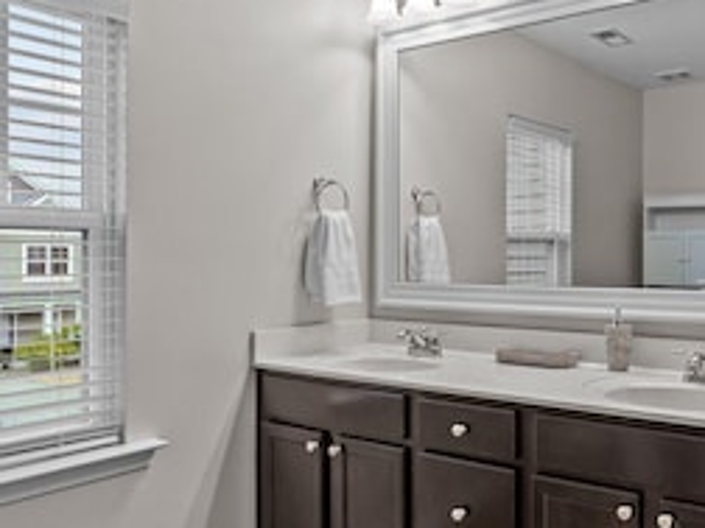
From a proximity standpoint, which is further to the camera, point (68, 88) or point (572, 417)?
point (68, 88)

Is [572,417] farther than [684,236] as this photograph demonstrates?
No

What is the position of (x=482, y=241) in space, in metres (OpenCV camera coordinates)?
(0.47, -0.08, 2.64)

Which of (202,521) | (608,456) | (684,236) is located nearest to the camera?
(608,456)

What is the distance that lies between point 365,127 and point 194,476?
52.9 inches

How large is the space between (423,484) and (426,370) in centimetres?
41

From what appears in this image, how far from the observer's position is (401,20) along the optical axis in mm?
2782

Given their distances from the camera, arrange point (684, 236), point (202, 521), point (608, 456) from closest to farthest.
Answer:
point (608, 456)
point (684, 236)
point (202, 521)

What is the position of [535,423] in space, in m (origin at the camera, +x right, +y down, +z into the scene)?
(0.46, 0.40, 1.83)

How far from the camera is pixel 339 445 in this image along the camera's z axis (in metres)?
2.33

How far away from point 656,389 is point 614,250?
487 mm

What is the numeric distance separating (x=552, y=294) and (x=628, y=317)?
29cm

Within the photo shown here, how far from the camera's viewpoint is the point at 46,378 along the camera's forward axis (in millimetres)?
2220

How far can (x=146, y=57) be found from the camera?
2.34m

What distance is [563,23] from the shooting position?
2.35m

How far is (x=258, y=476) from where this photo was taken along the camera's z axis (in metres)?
2.64

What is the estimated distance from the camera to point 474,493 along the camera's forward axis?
1.96 meters

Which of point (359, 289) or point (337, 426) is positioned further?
point (359, 289)

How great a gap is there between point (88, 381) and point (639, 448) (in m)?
1.49

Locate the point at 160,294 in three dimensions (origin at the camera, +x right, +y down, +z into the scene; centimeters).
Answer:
(-51, 9, 239)

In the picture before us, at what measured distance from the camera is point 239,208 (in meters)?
2.56

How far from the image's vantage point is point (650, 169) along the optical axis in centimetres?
216

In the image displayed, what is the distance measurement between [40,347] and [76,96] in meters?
0.67
